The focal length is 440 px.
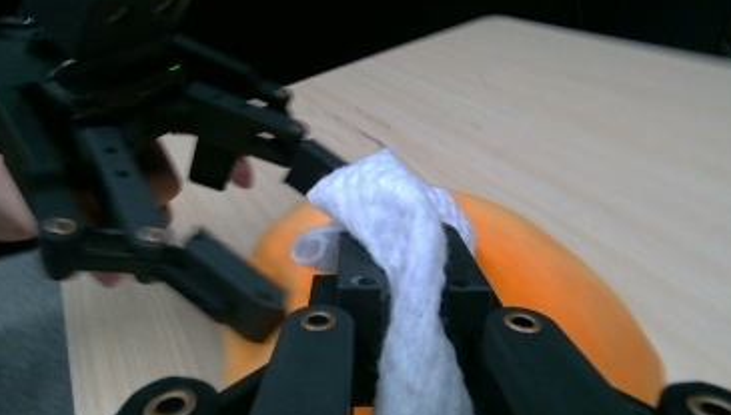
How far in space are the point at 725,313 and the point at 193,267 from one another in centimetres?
24.6

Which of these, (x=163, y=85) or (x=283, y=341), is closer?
(x=283, y=341)

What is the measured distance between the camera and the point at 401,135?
1.292ft

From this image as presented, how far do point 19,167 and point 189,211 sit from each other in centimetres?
21.4

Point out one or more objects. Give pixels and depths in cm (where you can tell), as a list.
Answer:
- wipe (407,269): 8.1 cm
- ball (545,279)

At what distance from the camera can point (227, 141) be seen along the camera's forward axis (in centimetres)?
17.7

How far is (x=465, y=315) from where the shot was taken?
0.074 meters

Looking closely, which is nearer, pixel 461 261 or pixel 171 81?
pixel 461 261

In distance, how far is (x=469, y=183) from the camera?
32.3cm

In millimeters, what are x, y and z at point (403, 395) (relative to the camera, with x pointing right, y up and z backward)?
(6, -30, -68)

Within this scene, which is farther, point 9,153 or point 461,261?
point 9,153

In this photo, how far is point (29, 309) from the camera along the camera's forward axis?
47.52 inches

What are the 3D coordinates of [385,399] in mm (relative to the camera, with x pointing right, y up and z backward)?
(3, -31, -69)

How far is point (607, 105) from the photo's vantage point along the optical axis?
397 mm

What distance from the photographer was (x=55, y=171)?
12.2cm

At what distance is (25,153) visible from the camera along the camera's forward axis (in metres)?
0.120

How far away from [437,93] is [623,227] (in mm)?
242

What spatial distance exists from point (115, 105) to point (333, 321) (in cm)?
12.6
